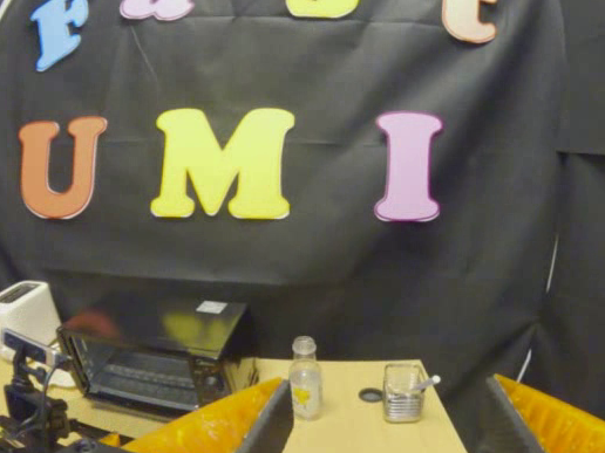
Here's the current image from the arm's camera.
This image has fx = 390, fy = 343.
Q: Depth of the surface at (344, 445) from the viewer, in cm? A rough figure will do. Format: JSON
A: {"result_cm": 56}
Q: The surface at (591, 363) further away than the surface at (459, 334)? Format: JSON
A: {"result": false}
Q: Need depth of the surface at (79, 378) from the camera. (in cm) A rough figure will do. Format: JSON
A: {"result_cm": 61}
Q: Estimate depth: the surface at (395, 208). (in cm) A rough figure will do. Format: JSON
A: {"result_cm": 88}
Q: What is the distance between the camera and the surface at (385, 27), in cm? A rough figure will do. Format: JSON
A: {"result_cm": 81}
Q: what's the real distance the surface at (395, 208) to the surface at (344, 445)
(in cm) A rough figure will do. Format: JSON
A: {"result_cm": 61}
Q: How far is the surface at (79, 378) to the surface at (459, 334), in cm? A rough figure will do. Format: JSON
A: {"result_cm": 94}
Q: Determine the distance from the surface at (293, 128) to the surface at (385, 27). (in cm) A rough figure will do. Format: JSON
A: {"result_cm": 38}
